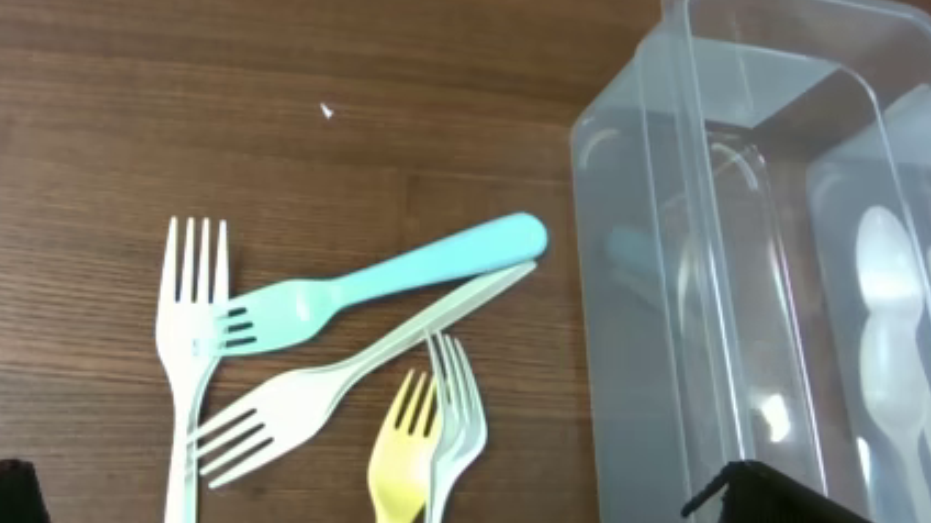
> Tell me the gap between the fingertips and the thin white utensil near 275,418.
18.2 cm
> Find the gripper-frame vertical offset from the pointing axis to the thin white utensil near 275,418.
10.6 cm down
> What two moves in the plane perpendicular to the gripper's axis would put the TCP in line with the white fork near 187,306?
7.5 cm left; 7.1 cm down
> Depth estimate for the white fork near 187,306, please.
27.6 cm
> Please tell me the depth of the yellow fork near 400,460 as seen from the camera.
27.5 cm
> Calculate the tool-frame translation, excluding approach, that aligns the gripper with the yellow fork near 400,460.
0.8 cm right; 12.4 cm down
